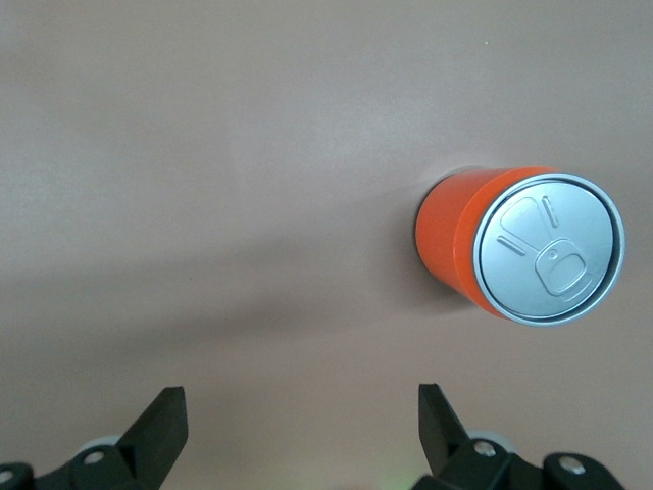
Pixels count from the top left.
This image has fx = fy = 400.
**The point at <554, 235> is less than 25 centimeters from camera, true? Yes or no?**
no

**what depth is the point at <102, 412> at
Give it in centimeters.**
64.3 centimeters

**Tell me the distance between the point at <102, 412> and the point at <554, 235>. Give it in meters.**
0.712 meters

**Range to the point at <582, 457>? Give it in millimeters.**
104 millimeters

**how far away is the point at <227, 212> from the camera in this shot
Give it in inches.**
23.6 inches

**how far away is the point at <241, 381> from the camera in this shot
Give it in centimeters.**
64.4 centimeters

